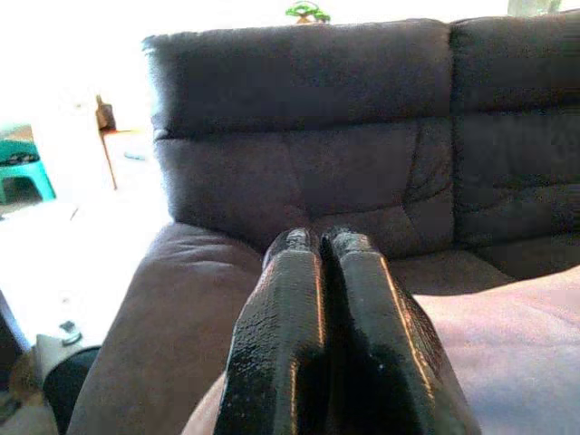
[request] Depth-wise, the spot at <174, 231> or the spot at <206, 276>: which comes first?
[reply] It looks like the spot at <206, 276> is nearer.
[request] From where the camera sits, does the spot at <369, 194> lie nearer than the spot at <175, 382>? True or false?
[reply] false
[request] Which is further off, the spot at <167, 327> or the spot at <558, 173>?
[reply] Looks like the spot at <558, 173>.
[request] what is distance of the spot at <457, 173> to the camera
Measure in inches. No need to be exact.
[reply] 35 in from the camera.
